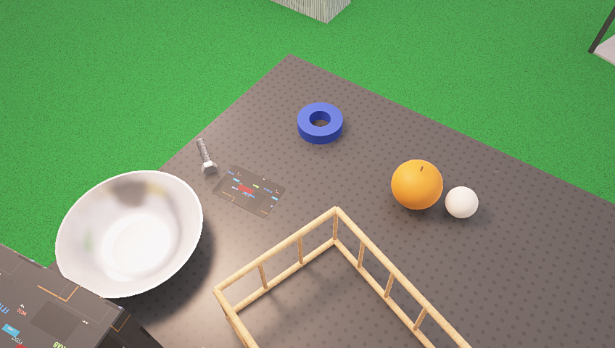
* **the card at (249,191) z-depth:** 610 mm
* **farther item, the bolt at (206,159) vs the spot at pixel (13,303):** the bolt at (206,159)
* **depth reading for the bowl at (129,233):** 571 mm
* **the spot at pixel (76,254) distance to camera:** 532 mm
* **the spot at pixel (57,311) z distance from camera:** 221 mm
